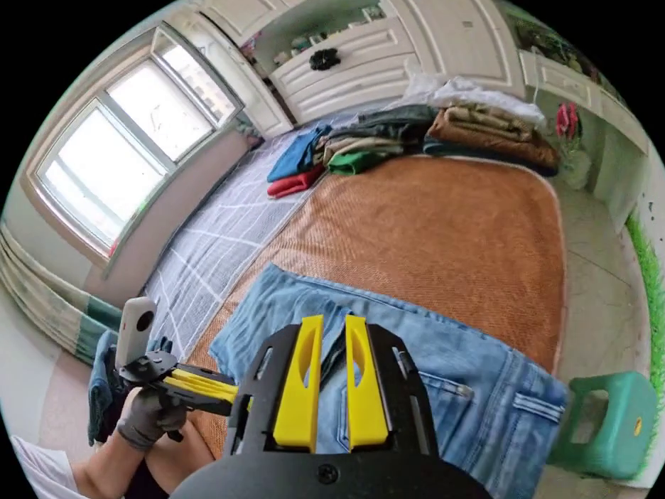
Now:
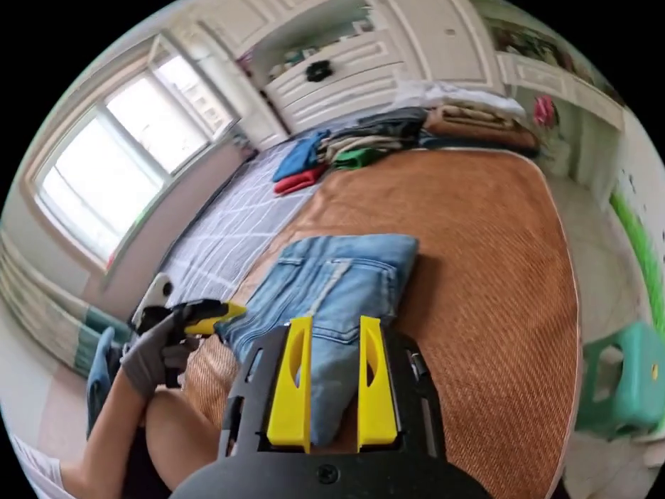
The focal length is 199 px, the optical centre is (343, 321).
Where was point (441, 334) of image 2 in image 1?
hidden
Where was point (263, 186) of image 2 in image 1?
[261, 182]
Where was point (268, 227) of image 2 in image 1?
[258, 235]
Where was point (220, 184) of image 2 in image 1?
[224, 172]
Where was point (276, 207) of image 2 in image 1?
[268, 212]
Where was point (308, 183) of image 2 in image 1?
[301, 188]
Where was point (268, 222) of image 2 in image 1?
[259, 229]
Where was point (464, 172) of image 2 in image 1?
[467, 191]
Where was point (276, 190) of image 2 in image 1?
[270, 192]
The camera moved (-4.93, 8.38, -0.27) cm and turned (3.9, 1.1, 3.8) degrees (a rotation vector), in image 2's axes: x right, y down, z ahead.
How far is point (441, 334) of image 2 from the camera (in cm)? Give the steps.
Match in image 1: hidden, so can't triangulate
Depth: about 20.4 cm
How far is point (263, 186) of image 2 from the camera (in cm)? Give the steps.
Match in image 1: (261, 182)
Lens distortion: too large to triangulate
Depth: about 80.0 cm
